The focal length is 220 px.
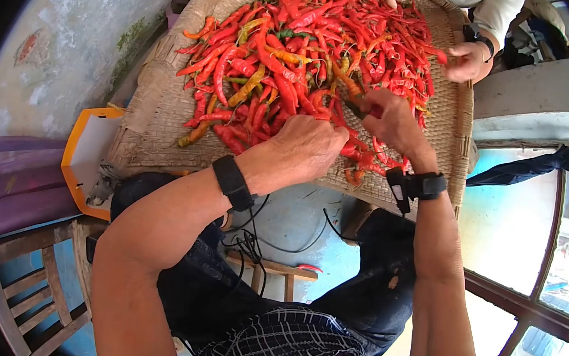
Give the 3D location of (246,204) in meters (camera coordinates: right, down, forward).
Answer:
(-0.037, 0.026, 0.210)

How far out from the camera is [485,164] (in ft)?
2.38

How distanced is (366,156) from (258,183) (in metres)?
0.22

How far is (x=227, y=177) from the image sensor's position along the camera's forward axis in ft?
0.65

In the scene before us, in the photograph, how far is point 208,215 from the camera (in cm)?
19.4

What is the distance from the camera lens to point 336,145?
0.819 ft

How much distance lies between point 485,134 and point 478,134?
0.04 m

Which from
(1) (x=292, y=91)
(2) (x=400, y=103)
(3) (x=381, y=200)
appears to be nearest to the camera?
(2) (x=400, y=103)

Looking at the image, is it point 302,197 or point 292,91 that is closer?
point 292,91

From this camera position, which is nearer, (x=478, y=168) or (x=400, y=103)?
(x=400, y=103)

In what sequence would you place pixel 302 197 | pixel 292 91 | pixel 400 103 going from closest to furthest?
pixel 400 103, pixel 292 91, pixel 302 197

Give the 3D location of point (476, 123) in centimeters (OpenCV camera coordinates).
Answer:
(88.9, -28.6, 69.7)

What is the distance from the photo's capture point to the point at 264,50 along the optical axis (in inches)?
10.93

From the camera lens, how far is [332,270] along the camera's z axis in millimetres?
727

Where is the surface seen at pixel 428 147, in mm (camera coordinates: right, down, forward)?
(198, -46, 252)

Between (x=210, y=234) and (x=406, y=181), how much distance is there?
0.980 feet

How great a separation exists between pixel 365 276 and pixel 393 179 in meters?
0.19

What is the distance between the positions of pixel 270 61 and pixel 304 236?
56.6 centimetres

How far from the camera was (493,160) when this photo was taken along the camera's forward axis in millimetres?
665

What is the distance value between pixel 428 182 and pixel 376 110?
0.15 metres

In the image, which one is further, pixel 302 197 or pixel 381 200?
pixel 302 197

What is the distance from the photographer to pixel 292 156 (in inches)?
8.90

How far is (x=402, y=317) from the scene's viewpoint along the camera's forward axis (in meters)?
0.29
